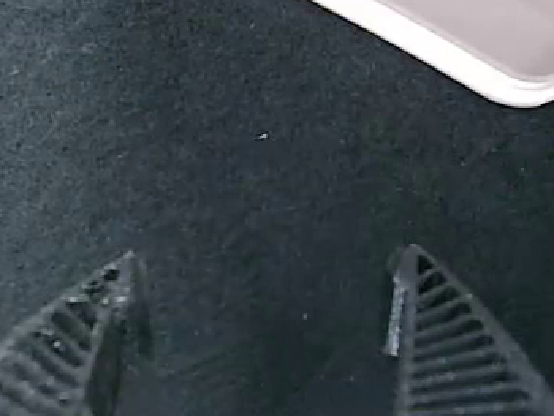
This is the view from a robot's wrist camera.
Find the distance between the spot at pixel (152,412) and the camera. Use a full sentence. In this image, the depth of the spot at pixel (152,412) is roughly 160 millimeters.
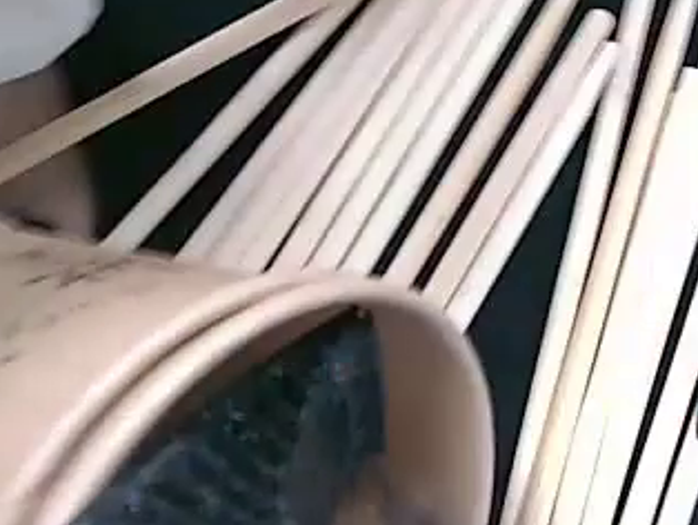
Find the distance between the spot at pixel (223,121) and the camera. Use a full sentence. In this image, the depth of the spot at pixel (223,121) is roughly 208 millimeters.
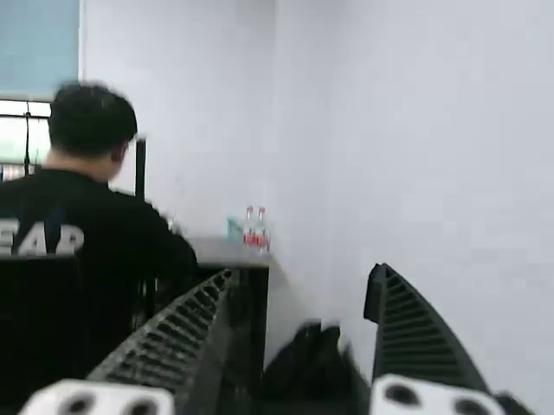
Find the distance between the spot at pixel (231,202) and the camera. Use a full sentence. In this image, the depth of the spot at pixel (231,202) is roughly 2054 millimeters.
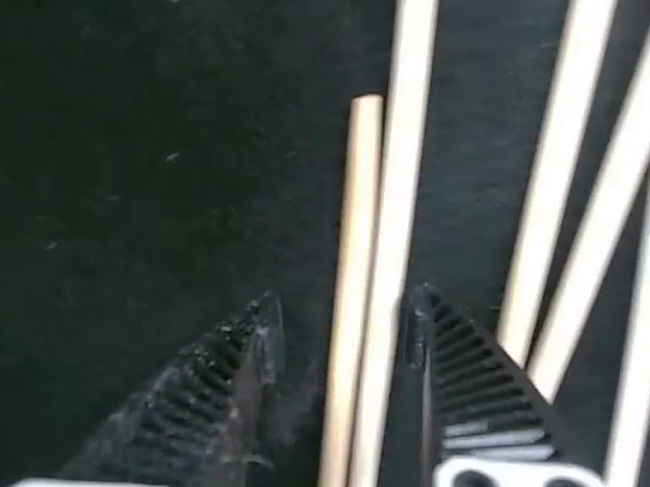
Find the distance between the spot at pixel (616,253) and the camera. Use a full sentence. In this image, the depth of the spot at pixel (616,253) is roughly 135 millimeters.
